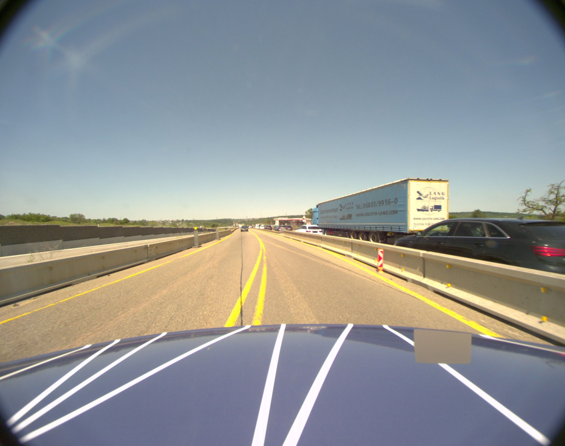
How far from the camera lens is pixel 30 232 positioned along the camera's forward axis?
3349 centimetres

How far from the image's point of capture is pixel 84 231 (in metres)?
44.7

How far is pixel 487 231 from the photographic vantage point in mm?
4300

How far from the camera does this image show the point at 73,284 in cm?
564

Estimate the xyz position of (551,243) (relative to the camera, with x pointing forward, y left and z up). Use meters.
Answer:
(3.45, -4.67, -0.32)

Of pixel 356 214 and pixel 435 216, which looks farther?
pixel 356 214

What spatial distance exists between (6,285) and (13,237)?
148 feet

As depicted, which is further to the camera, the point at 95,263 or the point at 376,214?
the point at 376,214

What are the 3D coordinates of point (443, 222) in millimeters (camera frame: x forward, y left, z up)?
(10509, -8471, 140)

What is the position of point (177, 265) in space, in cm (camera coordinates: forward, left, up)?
(840, 449, -170)

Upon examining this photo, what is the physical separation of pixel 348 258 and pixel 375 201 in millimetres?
6669

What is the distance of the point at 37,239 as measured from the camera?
34.5m

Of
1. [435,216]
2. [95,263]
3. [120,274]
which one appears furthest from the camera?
[435,216]

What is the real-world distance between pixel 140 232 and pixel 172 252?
71796 mm

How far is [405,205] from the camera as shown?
1081 centimetres

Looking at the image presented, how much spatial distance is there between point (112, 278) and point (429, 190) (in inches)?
566

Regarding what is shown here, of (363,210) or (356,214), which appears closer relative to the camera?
(363,210)

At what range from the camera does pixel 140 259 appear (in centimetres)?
845

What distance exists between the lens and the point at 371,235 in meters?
14.2

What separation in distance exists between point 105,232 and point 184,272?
2413 inches

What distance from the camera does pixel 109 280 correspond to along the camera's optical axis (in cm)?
648

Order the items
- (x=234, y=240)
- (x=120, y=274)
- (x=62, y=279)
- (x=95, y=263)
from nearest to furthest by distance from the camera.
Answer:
(x=62, y=279) < (x=95, y=263) < (x=120, y=274) < (x=234, y=240)

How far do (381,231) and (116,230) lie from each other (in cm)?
6852
